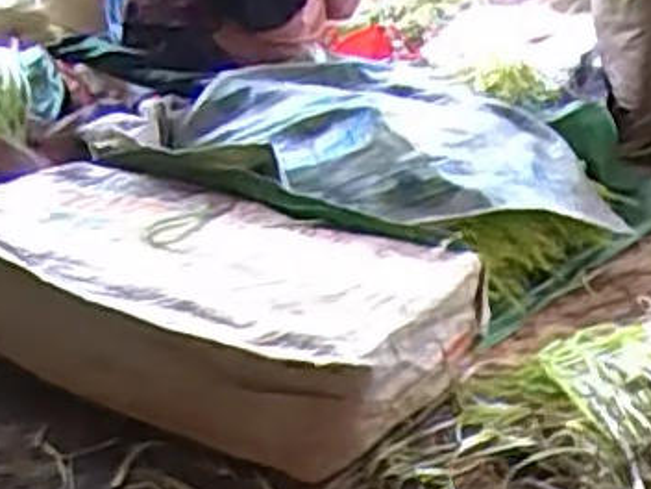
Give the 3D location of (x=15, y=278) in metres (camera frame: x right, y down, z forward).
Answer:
(-0.393, 0.044, 1.384)

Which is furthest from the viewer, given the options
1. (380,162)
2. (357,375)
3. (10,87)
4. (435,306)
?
(10,87)

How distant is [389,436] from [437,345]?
0.430 feet

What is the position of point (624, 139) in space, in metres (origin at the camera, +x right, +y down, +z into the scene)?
(0.609, -0.213, 2.181)

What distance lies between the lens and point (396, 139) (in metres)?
1.607

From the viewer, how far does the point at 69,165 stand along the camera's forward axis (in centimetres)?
158.9

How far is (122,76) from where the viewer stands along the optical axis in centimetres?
212.6

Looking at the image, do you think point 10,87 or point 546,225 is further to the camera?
point 10,87

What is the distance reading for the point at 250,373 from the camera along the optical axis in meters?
1.172

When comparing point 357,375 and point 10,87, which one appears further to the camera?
point 10,87

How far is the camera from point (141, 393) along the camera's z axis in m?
1.280

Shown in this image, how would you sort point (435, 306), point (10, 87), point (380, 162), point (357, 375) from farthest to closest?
point (10, 87), point (380, 162), point (435, 306), point (357, 375)

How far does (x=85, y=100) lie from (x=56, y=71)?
0.086 metres

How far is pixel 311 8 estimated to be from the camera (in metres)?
2.063

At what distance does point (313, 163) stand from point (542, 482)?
666 millimetres

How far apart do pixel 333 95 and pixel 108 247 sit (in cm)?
56.7

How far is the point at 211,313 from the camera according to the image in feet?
4.013

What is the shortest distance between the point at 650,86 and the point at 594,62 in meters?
0.192

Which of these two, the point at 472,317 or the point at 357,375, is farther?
the point at 472,317

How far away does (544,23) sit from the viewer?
8.077 ft

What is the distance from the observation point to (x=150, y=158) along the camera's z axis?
63.36 inches

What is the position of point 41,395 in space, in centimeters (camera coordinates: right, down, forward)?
(-35.5, 18.9, 136.1)

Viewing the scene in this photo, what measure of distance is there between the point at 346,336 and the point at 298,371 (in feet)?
0.244
